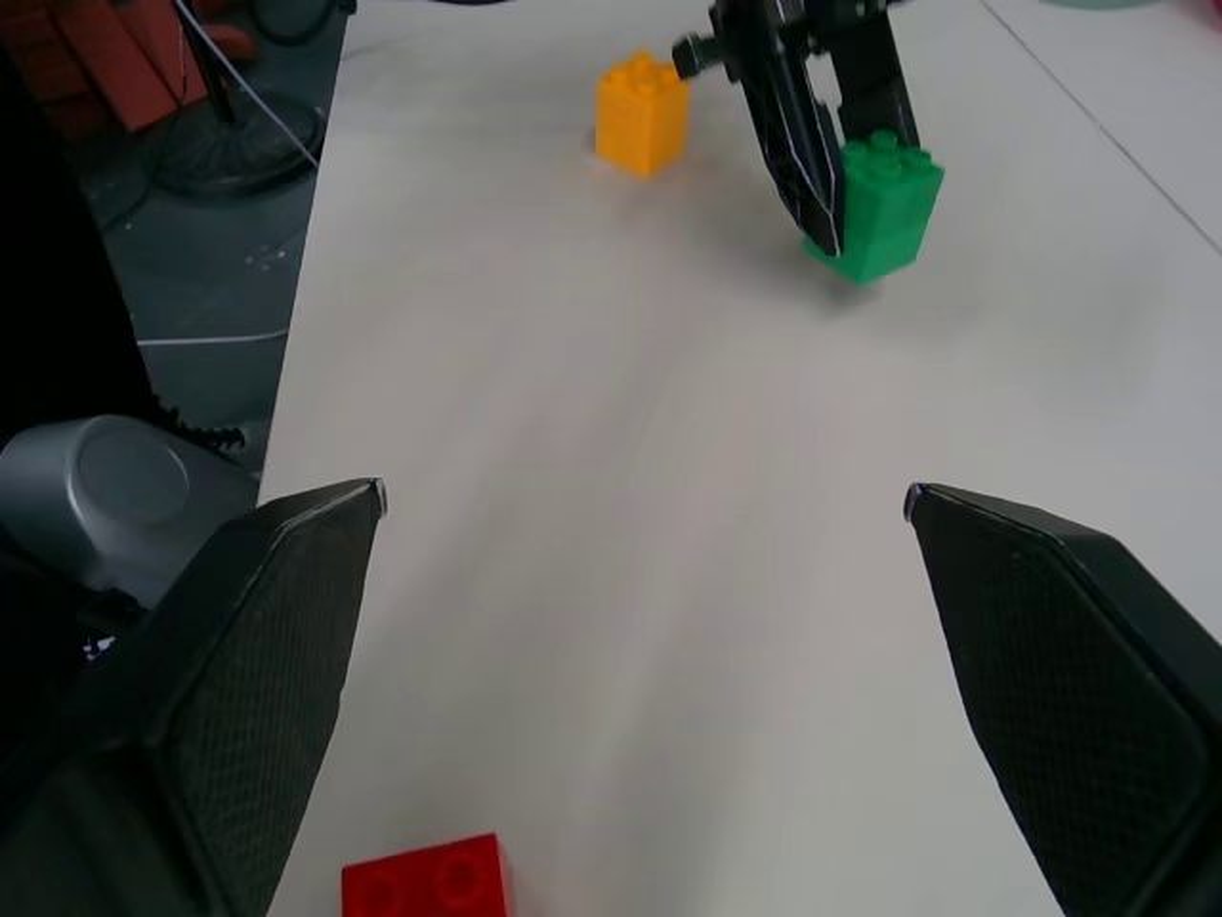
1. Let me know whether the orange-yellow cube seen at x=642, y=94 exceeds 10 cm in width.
No
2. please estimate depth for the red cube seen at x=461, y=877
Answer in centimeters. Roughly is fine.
That's 15 cm.
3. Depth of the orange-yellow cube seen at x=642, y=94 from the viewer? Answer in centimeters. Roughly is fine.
34 cm.
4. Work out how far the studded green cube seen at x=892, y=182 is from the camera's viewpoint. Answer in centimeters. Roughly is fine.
Close to 27 cm.
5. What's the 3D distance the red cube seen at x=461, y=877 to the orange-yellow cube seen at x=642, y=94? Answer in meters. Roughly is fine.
It comes to 0.32 m.
